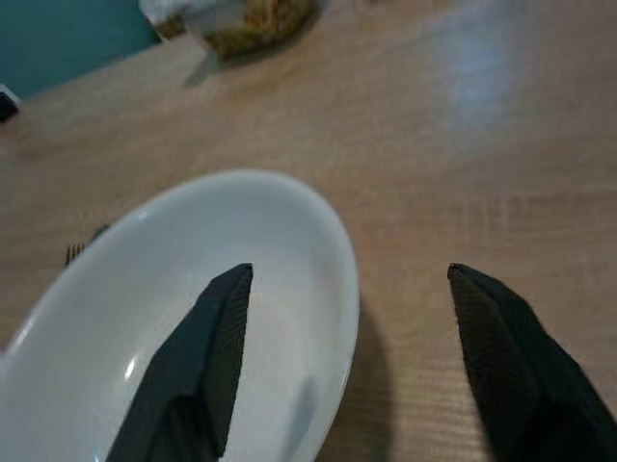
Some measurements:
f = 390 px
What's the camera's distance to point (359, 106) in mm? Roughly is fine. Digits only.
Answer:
237
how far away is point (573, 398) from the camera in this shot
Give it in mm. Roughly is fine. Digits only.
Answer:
64
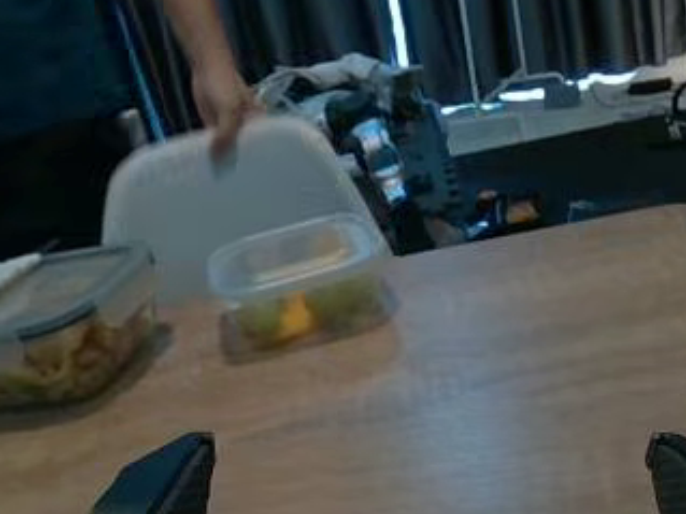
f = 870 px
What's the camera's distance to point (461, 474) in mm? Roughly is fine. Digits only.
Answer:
359
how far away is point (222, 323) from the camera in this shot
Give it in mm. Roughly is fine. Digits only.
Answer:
588
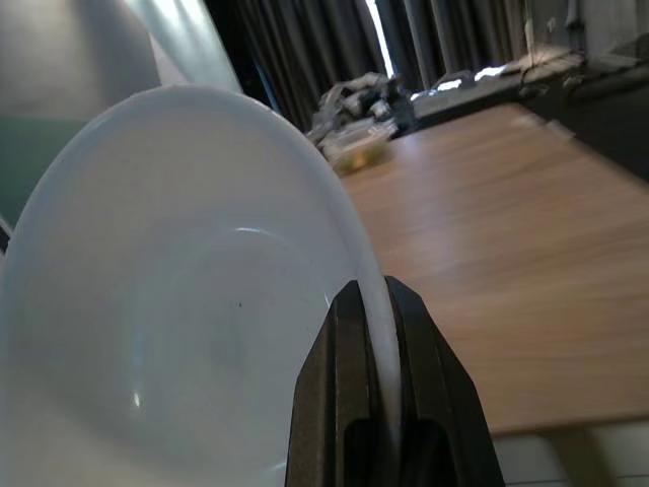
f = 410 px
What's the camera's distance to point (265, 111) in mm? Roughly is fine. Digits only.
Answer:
87
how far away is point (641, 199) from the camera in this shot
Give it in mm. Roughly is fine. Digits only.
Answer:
348
